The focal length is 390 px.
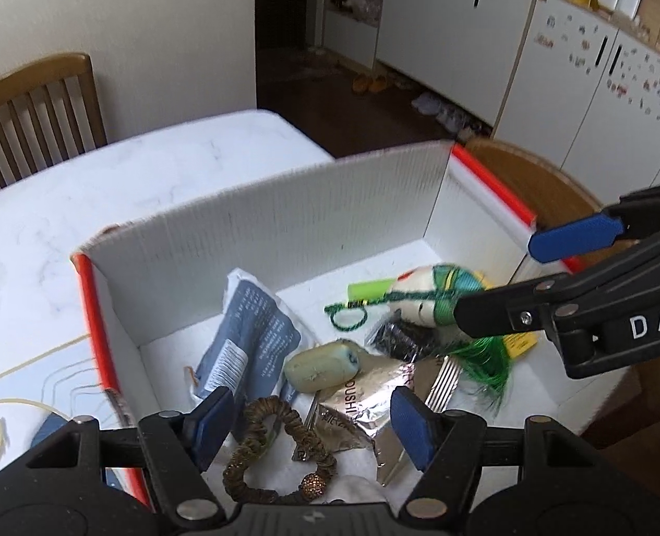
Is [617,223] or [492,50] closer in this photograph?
[617,223]

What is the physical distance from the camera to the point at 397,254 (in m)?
0.36

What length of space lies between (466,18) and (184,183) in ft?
6.32

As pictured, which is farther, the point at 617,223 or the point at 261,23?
the point at 261,23

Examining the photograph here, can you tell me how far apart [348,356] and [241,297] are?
74 millimetres

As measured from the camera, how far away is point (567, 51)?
4.188ft

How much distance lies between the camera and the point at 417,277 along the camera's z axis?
0.793ft

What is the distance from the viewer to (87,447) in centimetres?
7.0

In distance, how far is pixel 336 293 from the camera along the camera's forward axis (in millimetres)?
321

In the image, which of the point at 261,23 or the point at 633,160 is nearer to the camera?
the point at 633,160

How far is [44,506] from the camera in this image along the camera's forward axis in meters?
0.04

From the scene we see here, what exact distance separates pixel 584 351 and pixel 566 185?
448mm

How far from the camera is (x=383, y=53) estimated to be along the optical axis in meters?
2.26

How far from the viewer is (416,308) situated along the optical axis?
24.0 cm

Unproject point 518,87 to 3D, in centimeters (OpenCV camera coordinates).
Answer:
(91.5, -88.8, 159.2)

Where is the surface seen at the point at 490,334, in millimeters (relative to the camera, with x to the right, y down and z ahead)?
(62, 25, 141)

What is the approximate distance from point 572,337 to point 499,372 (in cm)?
16.0
